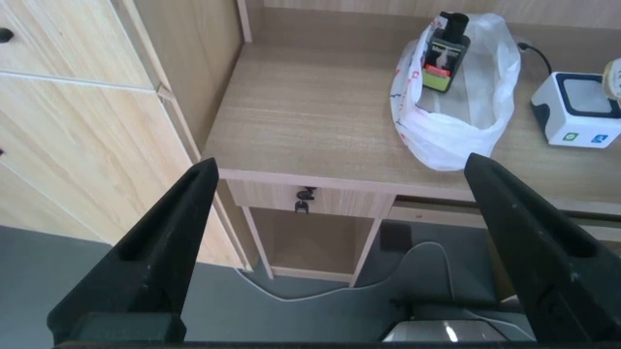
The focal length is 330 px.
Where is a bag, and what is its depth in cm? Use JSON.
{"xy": [449, 124], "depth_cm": 43.6}
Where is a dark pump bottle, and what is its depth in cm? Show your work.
Position in the image: (449, 43)
Opposite edges: (429, 44), (462, 57)
Size in the image = √((462 - 429)² + (57 - 44)²) = 35 px
True size ≈ 6.0 cm
Depth = focal length × true size / size in the image = 330 × 6.0 / 35 = 56.6 cm
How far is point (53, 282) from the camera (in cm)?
115.2
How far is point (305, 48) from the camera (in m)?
0.68
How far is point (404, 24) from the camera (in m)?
0.74
